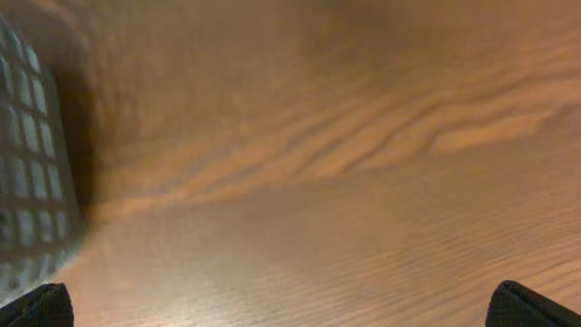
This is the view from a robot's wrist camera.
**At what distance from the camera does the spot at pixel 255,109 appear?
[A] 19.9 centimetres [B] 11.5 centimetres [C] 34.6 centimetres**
C

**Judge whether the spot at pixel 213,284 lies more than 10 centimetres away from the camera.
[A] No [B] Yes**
B

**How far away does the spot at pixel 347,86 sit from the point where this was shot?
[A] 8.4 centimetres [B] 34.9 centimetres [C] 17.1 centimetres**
B

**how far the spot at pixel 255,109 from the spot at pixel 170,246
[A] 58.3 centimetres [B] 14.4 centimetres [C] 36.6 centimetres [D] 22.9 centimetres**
B

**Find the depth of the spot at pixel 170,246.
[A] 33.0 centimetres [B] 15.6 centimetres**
A

